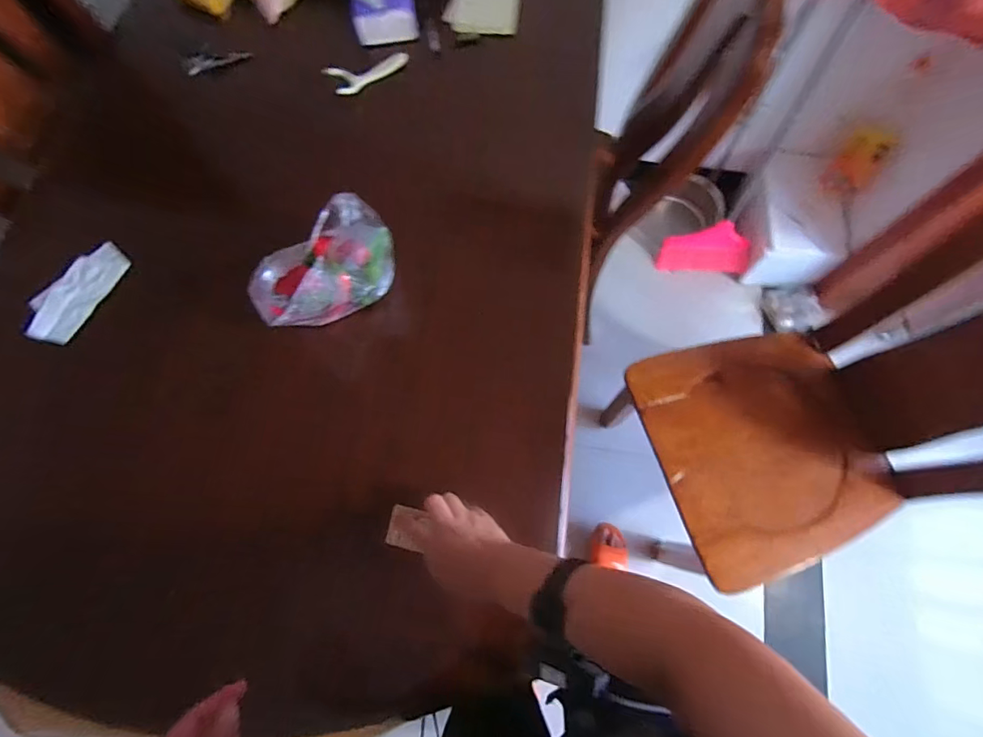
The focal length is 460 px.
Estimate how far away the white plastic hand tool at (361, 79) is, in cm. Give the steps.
Opposite edges: (322, 73), (409, 55)
Real size across the line of sight ≈ 14.5 cm
Size in pixels = √((409 − 322)² + (73 − 55)²) = 89 px
Distance from the camera = focal length × real size ÷ size in pixels = 460 × 14.5 ÷ 89 = 74.9 cm
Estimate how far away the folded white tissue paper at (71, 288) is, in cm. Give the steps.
Opposite edges: (29, 338), (120, 249)
Real size across the line of sight ≈ 18.6 cm
Size in pixels = √((120 − 29)² + (338 − 249)²) = 127 px
Distance from the camera = focal length × real size ÷ size in pixels = 460 × 18.6 ÷ 127 = 67.4 cm
